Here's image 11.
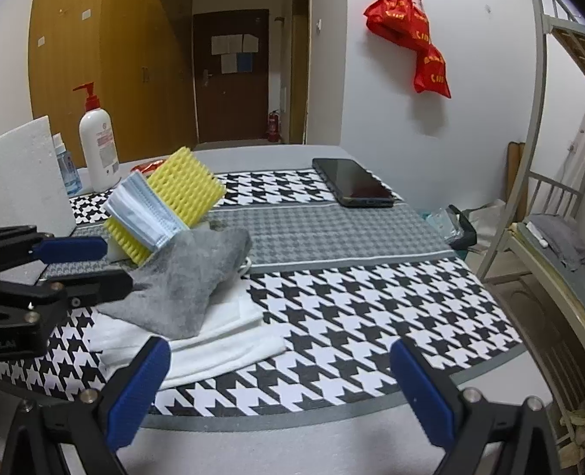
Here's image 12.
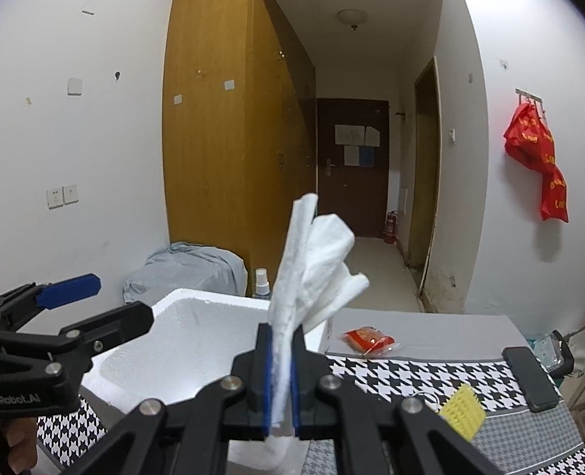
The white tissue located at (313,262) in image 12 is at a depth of 11.7 cm.
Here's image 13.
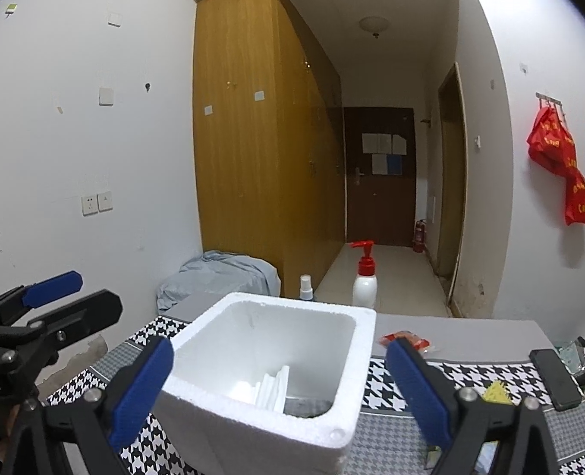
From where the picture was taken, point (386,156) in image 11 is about 136.4 cm away.
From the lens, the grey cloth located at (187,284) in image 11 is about 16.4 cm away.
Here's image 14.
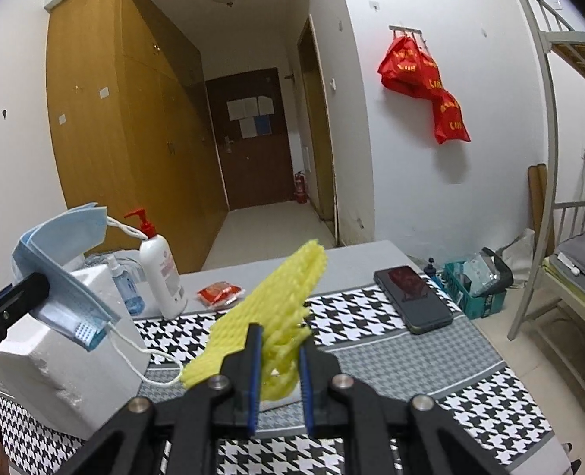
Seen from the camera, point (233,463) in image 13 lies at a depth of 15.3 cm.
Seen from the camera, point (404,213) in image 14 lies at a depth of 137.4 cm.
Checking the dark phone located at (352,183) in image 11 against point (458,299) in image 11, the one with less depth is point (458,299) in image 11.
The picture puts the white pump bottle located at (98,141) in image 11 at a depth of 32.7 cm.
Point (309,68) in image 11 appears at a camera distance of 170.7 cm.
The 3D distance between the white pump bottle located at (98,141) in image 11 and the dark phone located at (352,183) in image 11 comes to 40.9 cm.
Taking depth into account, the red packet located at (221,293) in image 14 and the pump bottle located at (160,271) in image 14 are 11.1 cm apart.
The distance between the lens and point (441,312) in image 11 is 18.3 cm.
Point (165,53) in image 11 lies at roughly 186.1 cm from the camera.
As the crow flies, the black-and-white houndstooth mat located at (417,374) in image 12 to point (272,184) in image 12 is 171.8 cm.
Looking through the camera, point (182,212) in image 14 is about 201.2 cm away.
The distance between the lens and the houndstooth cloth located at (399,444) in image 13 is 23.2 cm.
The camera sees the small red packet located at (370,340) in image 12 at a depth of 41.0 cm.
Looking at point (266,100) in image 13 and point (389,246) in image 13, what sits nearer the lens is point (266,100) in image 13.
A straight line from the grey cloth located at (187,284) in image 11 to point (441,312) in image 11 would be 19.4 cm long.
